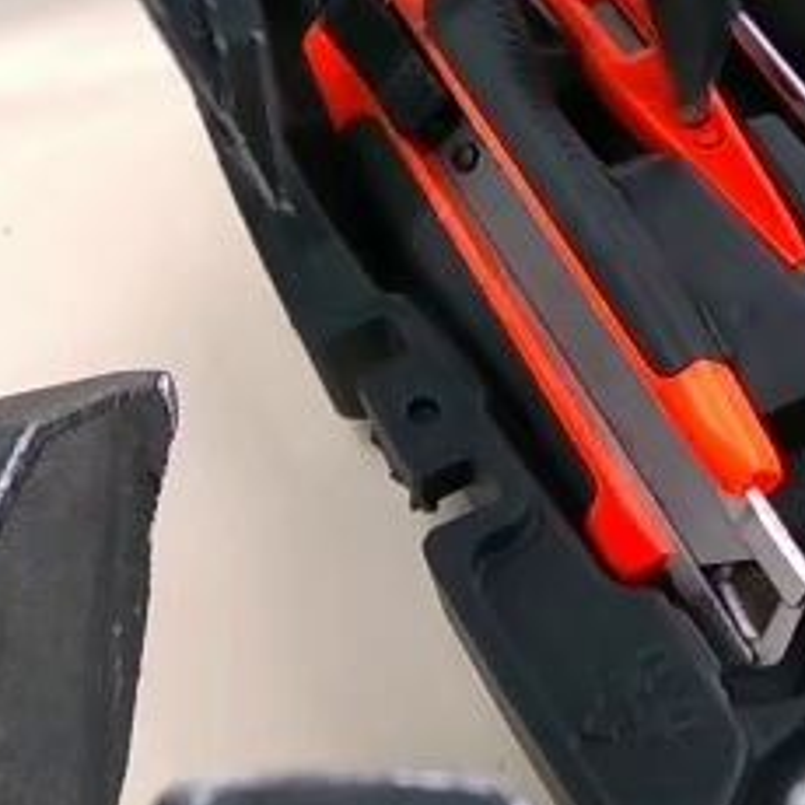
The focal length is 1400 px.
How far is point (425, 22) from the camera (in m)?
0.234
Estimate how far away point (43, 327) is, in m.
0.237
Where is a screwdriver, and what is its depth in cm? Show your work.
Location: (498, 201)
Opposite edges: (460, 327), (639, 225)
Apparent span = √((639 − 460)² + (327 − 225)²) = 206 px
Physical span ≈ 3.2 cm
Distance from the camera = focal length × physical span / apparent span = 1400 × 3.2 / 206 = 21.7 cm
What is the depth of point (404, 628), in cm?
20.9
